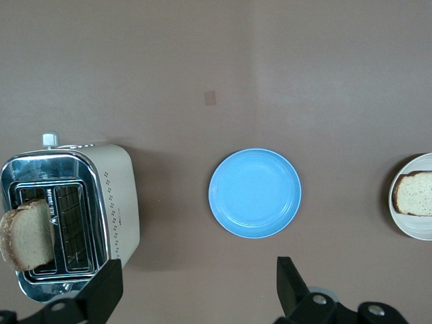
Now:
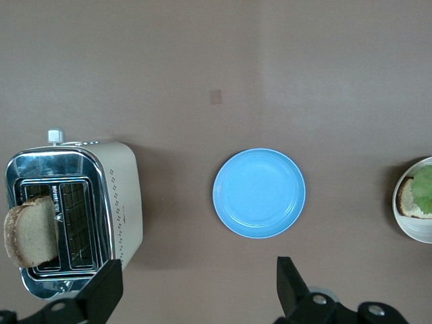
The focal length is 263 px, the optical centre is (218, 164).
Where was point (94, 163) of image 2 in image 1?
[88, 166]
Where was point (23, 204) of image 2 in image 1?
[18, 207]
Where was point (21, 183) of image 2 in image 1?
[16, 187]
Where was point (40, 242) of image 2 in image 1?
[35, 246]
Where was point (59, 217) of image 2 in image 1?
[54, 220]
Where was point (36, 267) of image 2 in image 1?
[32, 270]
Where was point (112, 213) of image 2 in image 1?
[107, 215]
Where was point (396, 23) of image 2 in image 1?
[388, 21]
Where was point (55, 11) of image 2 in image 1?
[49, 15]
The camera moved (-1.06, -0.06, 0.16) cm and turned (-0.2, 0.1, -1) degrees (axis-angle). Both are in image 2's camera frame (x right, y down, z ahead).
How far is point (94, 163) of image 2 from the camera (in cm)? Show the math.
Same point in image 1: (88, 166)
Lens distortion: small
Corrected for the turn = (88, 166) rotated by (0.2, -0.1, 1) degrees = (87, 163)
Shift in x = 87 - 94 = -7 px, too small to triangulate
Depth by eye: about 38.9 cm
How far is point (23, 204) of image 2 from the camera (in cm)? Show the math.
Same point in image 1: (18, 207)
Lens distortion: small
Corrected for the turn = (18, 207) rotated by (0.2, -0.1, 1) degrees = (17, 203)
Shift in x = 17 - 23 = -6 px, too small to triangulate
Depth by eye: about 38.5 cm
